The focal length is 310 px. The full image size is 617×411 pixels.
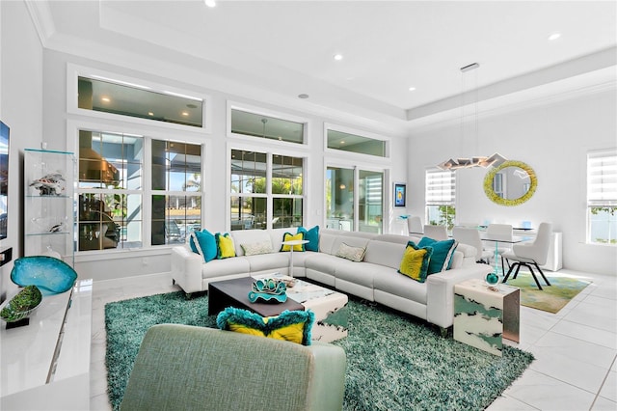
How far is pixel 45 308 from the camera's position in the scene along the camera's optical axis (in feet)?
7.25

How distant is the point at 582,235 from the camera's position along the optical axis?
5570mm

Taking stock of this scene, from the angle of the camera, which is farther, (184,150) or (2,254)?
(184,150)

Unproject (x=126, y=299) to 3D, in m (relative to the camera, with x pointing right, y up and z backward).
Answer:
(-2.18, -1.13, -3.71)

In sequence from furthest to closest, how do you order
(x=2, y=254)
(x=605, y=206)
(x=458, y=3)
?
(x=605, y=206) > (x=458, y=3) > (x=2, y=254)

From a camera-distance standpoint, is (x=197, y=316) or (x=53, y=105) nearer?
(x=197, y=316)

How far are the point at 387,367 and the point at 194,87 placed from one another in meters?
4.90

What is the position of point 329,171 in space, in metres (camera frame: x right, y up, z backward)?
(0.47, 0.78, -7.05)

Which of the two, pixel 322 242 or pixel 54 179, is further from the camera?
pixel 322 242

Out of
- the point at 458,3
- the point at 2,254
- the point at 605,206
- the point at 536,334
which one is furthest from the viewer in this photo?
the point at 605,206

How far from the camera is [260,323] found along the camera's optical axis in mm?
1252

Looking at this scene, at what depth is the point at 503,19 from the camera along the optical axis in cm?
388

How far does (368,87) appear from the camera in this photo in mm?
6043

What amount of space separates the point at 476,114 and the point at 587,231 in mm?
3107

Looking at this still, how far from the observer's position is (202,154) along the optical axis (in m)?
5.28

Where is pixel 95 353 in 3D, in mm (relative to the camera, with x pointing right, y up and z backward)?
(-1688, -1175, -2449)

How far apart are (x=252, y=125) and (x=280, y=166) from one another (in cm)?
97

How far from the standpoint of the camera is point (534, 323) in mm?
3176

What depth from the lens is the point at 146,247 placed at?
15.6ft

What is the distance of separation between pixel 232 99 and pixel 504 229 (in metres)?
5.41

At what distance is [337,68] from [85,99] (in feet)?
12.6

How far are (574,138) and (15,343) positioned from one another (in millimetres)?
7885

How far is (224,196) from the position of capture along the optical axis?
542 cm
